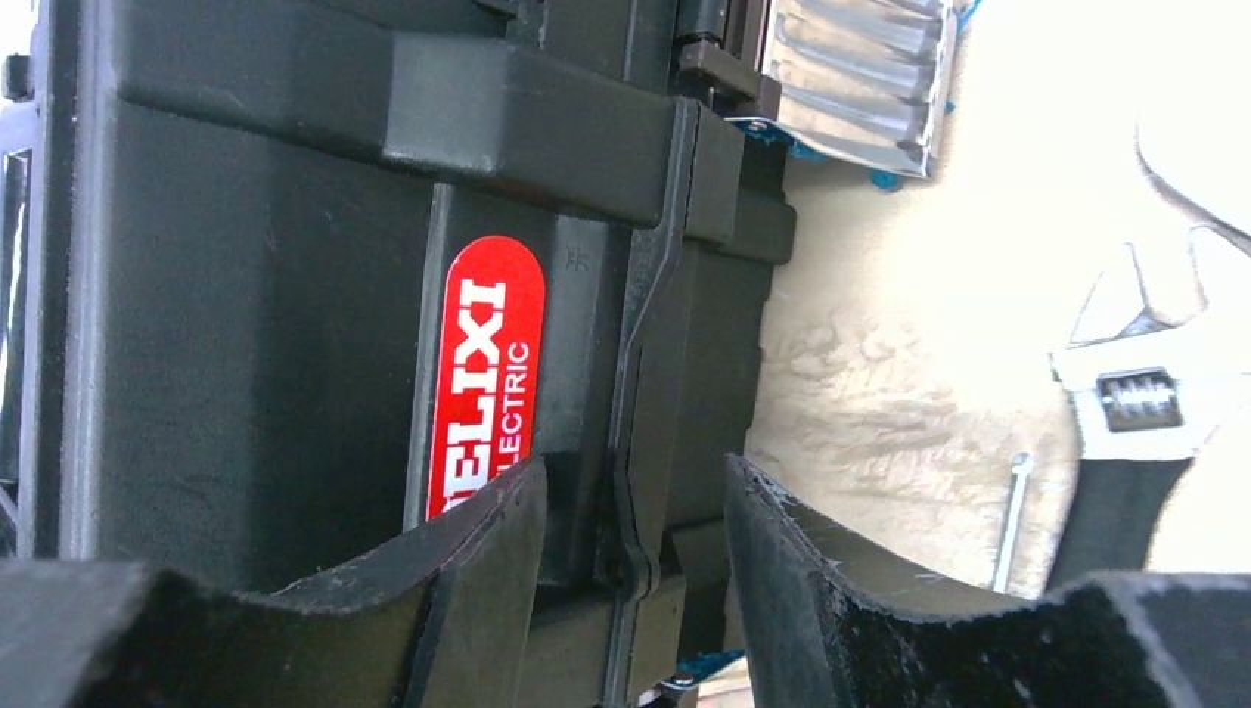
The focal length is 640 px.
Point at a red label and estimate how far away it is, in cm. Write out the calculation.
Location: (497, 291)
Opposite edges: (438, 375), (536, 385)
Apparent span = √((536 − 438)² + (385 − 375)²) = 99 px
True span ≈ 2.3 cm
Distance = focal length × true span ÷ apparent span = 640 × 2.3 ÷ 99 = 14.9 cm
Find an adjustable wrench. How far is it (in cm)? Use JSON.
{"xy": [1152, 376], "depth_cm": 16.6}
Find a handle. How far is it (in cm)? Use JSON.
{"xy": [1123, 490], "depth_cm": 17.2}
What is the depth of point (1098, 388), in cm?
17.4
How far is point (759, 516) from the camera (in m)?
0.104
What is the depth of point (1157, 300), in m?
0.169
